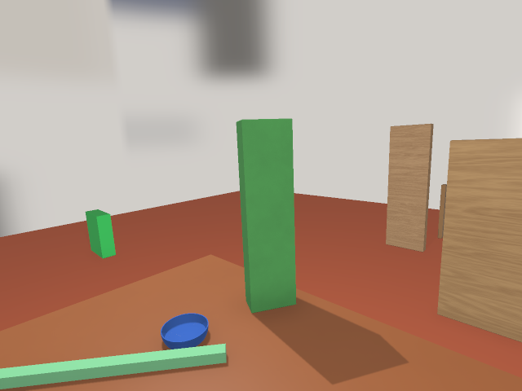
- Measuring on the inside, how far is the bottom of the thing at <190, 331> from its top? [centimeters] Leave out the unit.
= 0.9
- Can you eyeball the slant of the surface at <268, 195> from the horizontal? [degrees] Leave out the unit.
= 90
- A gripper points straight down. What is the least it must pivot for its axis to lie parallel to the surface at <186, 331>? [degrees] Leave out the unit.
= 90
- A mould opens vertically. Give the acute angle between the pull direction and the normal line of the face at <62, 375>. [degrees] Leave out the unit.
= 89
